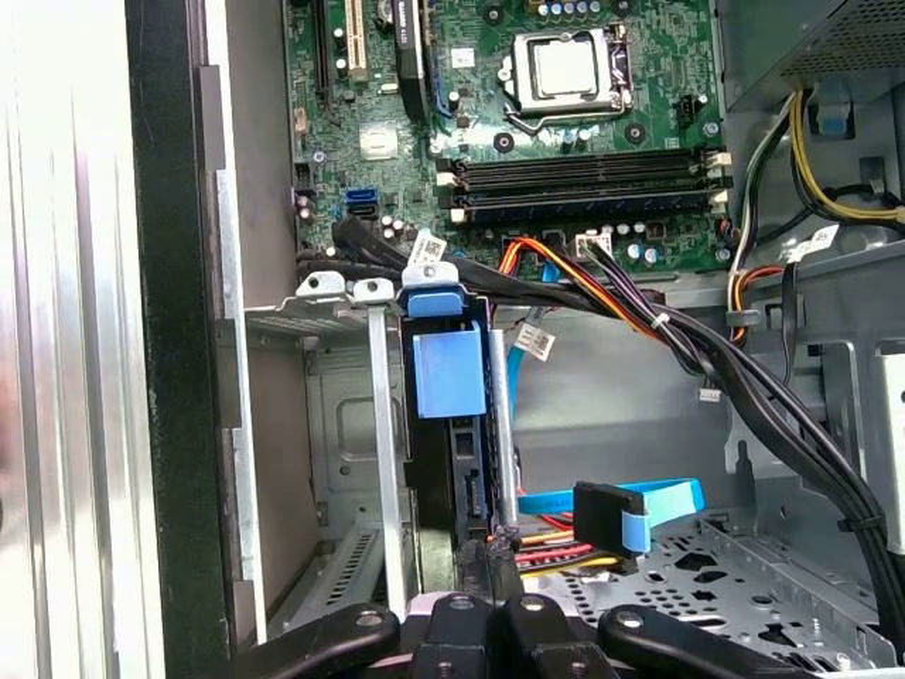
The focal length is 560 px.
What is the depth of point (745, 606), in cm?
22.8
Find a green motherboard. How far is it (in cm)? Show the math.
Location: (357, 140)
Edge pixels: (293, 135), (720, 135)
Span in the image = 720 − 293 = 427 px
Physical span ≈ 24.3 cm
Distance = focal length × physical span / span in the image = 560 × 24.3 / 427 = 31.9 cm
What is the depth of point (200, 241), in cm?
15.7
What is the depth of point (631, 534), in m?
0.118
